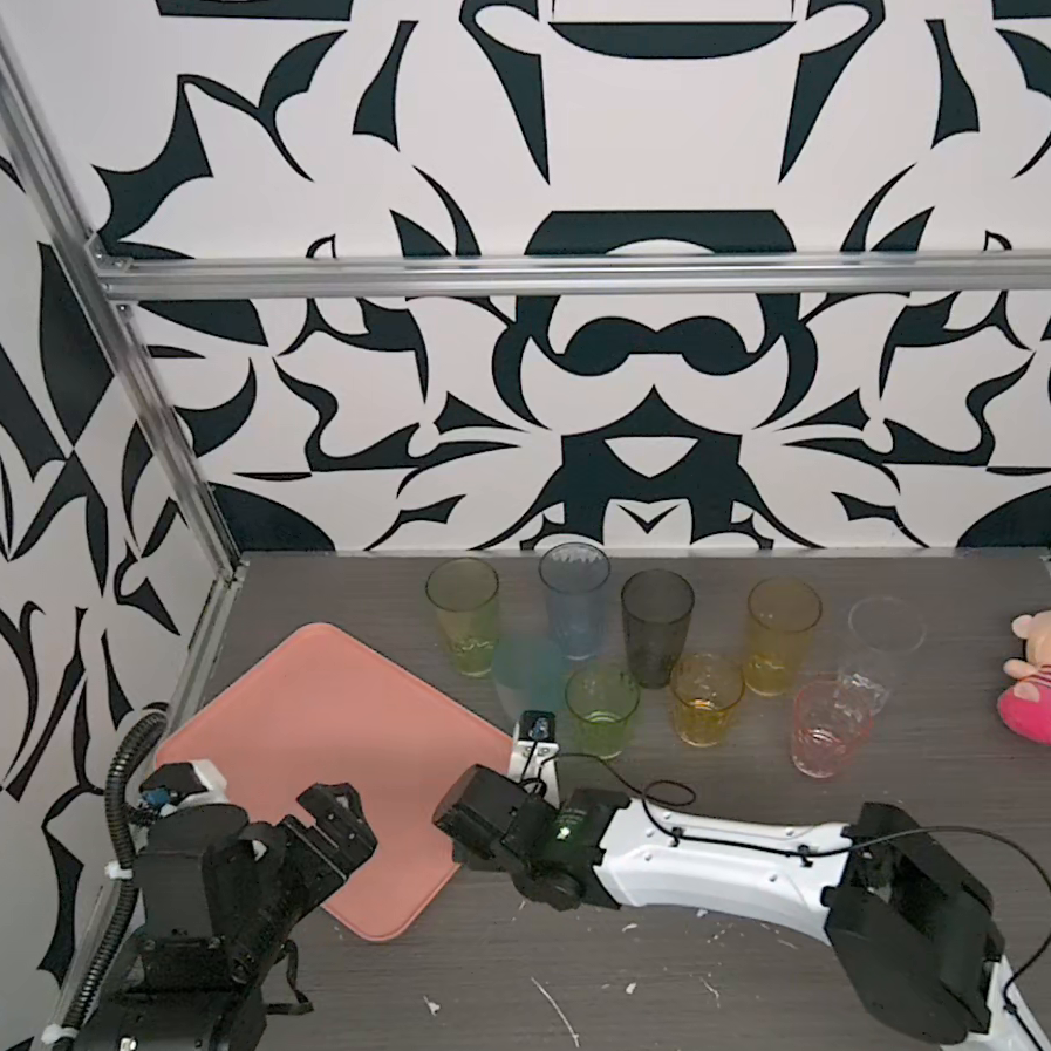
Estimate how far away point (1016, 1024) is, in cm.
58.1
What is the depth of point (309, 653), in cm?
112.2
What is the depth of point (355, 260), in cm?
96.3
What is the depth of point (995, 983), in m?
0.564
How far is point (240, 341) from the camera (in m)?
1.047
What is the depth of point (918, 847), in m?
0.546
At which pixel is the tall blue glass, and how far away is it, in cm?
(574, 574), 106.6 cm
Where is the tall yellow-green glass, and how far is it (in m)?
(462, 591), 1.015 m
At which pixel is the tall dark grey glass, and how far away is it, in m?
(657, 605), 1.022 m
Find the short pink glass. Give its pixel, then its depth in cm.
(832, 716), 103.1 cm
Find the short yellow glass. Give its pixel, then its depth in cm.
(703, 687), 104.9 cm
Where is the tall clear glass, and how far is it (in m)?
(884, 629), 0.983 m
